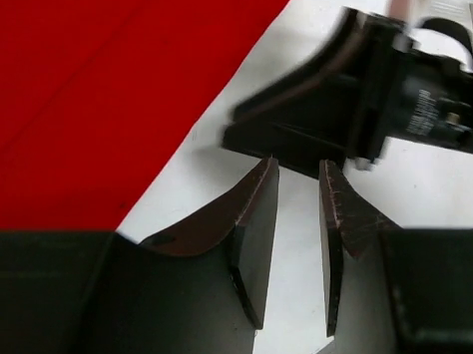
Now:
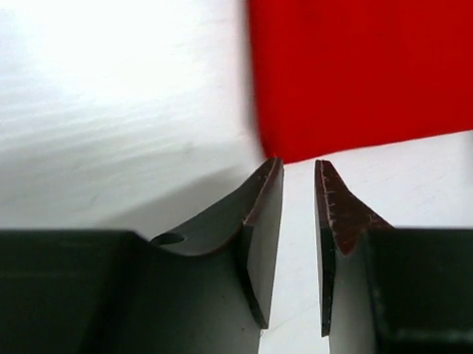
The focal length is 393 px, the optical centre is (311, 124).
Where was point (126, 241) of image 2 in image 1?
on the gripper
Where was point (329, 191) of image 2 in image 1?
on the gripper
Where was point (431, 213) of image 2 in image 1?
hidden
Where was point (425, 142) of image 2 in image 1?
hidden
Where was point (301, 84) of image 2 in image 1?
hidden
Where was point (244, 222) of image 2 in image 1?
on the gripper
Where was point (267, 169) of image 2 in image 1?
on the gripper
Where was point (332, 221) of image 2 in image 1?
on the gripper
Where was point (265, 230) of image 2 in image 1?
on the gripper
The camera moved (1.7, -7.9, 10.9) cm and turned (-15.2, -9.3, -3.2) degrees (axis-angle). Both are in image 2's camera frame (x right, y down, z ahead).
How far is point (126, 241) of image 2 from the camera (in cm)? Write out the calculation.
Match in image 1: it moves with the camera, so can't triangulate
Depth ~ 3.5 cm
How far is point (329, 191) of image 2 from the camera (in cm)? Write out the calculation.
Match in image 1: it moves with the camera, so can't triangulate
Depth ~ 10.6 cm
